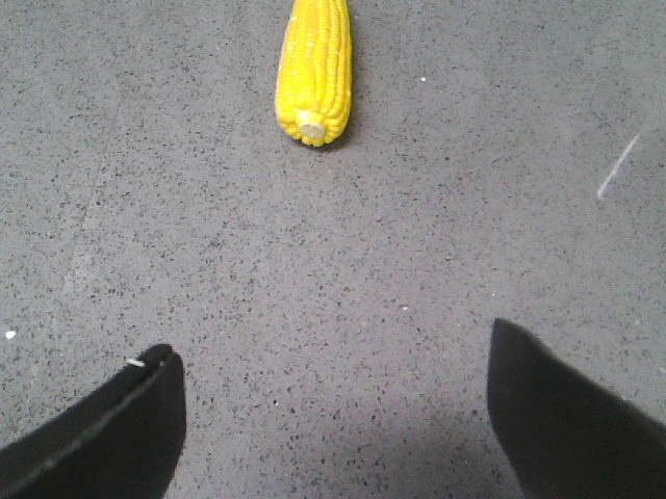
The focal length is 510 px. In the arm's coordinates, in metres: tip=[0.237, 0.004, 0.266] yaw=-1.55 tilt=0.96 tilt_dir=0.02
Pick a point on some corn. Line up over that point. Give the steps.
Corn: at (313, 71)
Going straight down, the gripper lands at: (343, 490)
Offset right in the image ~ -0.013 m
Offset up in the image ~ 0.242 m
Image right, in the arm's axes = (cos(yaw), sin(yaw)) = (cos(-1.55), sin(-1.55)) = (0.021, -1.000)
Image up, in the arm's axes = (-sin(yaw), cos(yaw)) = (1.000, 0.021)
Move = offset right * image right + offset up * image up = -0.013 * (0.021, -1.000) + 0.242 * (1.000, 0.021) = (0.242, 0.018) m
Target = tip + move = (0.237, 0.004) + (0.242, 0.018) = (0.479, 0.022) m
Length of the move = sqrt(0.242**2 + 0.018**2) = 0.243 m
Already lined up (within 0.02 m)? 0.243 >= 0.02, so no
